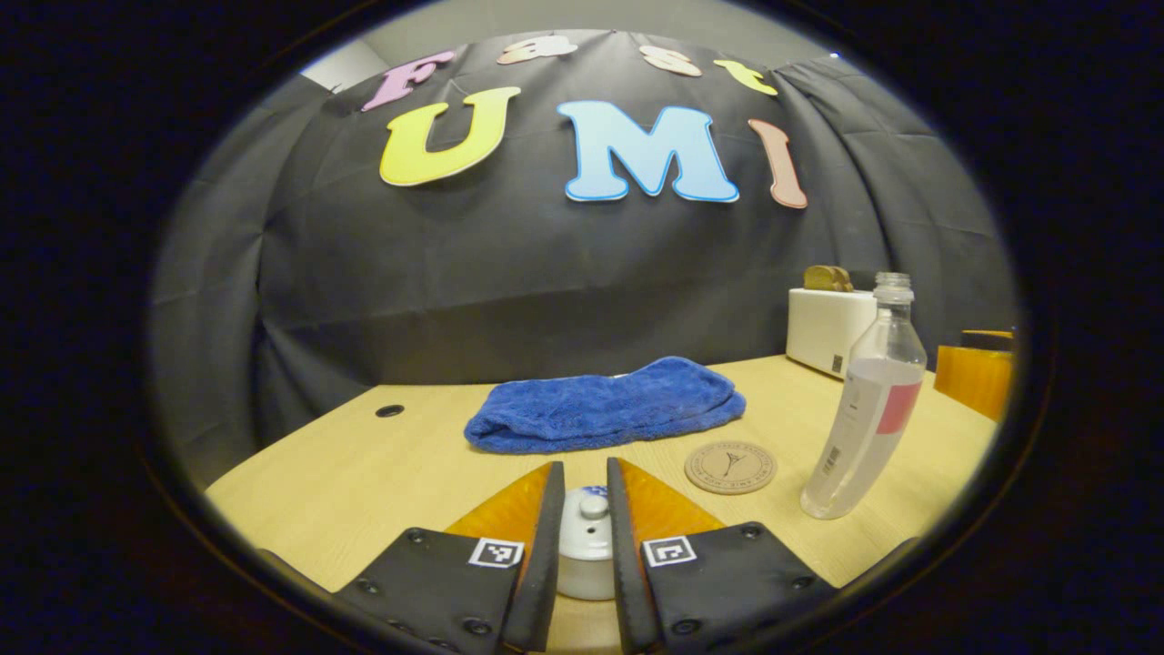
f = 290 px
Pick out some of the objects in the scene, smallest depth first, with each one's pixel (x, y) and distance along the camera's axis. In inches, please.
round brown coaster: [729, 468]; 9.2 in
blue towel: [669, 396]; 15.1 in
colorful letter sign: [406, 161]; 17.9 in
colorful letter sign: [603, 131]; 19.5 in
colorful letter sign: [786, 190]; 20.1 in

